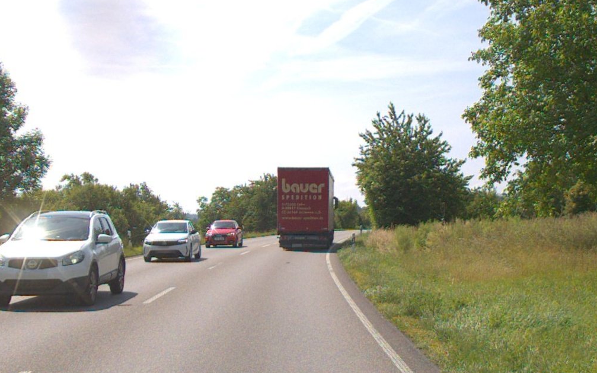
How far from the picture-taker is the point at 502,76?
28228 mm

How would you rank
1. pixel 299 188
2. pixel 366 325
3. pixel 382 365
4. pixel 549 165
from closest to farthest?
1. pixel 382 365
2. pixel 366 325
3. pixel 549 165
4. pixel 299 188

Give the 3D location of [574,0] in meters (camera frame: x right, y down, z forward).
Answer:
(6.96, -4.47, 24.47)

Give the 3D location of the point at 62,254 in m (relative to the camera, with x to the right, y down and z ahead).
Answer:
(-4.28, 1.18, 17.23)

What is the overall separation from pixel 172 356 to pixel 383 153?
2285 inches

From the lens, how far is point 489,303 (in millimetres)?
15302

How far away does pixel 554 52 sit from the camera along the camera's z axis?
30340 mm

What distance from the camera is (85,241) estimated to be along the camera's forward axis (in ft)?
59.0

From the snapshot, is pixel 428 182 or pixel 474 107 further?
pixel 428 182

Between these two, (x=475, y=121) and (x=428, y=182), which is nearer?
(x=475, y=121)

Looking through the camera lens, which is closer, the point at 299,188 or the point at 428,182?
the point at 299,188

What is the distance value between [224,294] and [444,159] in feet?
171

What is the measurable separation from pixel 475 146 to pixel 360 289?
9.35m

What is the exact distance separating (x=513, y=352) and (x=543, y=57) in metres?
18.7

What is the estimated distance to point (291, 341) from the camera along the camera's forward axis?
39.7 ft

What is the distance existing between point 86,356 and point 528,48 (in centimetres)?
2071

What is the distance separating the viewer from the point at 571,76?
1023 inches

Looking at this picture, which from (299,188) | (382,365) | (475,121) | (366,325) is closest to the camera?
(382,365)

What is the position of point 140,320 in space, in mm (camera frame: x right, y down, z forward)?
(-2419, 1951, 14532)

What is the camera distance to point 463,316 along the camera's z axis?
13612 millimetres

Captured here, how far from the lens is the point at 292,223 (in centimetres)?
4656

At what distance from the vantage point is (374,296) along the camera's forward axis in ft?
61.9

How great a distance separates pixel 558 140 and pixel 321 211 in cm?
2189
